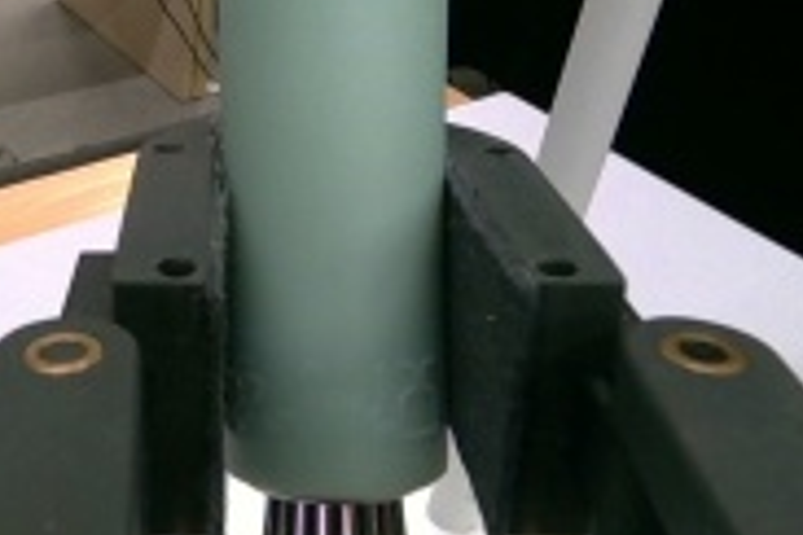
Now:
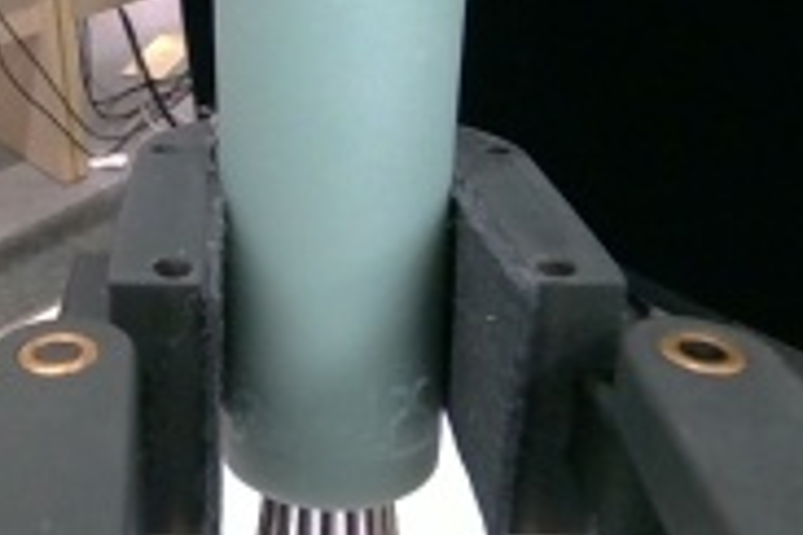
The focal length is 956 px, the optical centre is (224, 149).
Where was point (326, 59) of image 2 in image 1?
moved
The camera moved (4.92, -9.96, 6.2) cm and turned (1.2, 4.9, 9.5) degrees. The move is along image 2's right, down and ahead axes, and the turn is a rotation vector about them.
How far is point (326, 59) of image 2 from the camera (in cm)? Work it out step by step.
Same point in image 1: it moved, so can't triangulate
Estimated depth ≈ 8.5 cm
